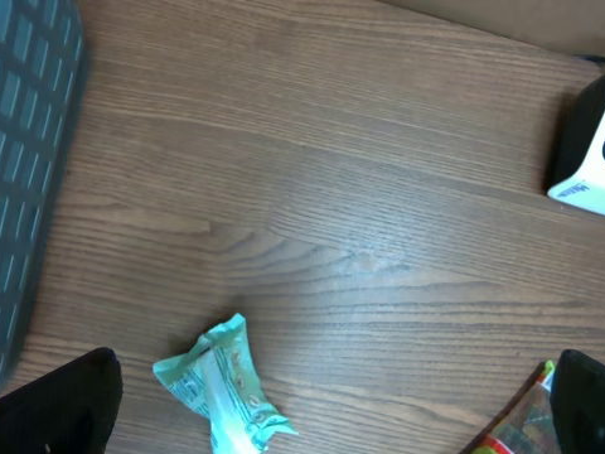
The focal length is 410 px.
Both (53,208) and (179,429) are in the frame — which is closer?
(179,429)

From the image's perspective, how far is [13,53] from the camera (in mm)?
256

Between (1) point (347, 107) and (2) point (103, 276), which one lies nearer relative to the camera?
(2) point (103, 276)

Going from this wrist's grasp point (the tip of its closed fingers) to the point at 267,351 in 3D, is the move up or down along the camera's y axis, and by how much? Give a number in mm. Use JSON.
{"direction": "down", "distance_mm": 76}

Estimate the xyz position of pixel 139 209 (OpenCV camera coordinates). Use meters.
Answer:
(-0.144, -0.015, 0.373)

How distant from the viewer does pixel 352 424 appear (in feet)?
1.191

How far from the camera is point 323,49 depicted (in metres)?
0.402

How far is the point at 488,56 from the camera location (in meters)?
0.413

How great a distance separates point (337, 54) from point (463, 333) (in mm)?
297

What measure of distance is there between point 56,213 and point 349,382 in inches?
11.74

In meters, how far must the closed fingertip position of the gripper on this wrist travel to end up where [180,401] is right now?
0.032

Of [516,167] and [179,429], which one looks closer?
[179,429]

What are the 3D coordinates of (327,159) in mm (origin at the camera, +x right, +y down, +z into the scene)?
(24, -64, 389)

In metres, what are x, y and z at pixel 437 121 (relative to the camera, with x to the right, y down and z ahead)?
(0.136, -0.105, 0.401)

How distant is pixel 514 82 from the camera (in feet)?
1.349

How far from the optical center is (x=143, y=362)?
0.359 m

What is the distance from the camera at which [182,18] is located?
0.396 m

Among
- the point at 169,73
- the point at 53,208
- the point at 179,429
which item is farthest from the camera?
the point at 169,73

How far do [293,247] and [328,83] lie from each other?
0.163 metres

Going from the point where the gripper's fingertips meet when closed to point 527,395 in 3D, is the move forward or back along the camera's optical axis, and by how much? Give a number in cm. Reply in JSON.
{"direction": "back", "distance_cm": 2.7}

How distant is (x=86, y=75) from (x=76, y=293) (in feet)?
0.638

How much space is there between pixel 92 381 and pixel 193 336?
29.2 cm

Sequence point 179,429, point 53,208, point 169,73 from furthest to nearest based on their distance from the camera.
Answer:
point 169,73, point 53,208, point 179,429

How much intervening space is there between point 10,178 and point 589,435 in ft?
1.065

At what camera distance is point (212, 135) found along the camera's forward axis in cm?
38.5

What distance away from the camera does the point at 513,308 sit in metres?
0.384

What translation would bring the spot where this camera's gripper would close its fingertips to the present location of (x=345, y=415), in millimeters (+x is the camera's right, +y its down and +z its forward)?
(33, 135, 269)
